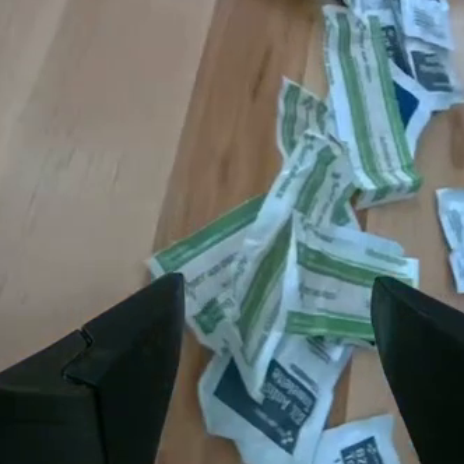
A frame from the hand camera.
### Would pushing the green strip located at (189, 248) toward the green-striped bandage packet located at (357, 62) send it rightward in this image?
yes

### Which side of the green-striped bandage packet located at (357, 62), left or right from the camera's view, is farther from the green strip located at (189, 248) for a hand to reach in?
right

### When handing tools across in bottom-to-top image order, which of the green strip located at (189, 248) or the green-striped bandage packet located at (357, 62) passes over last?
the green-striped bandage packet

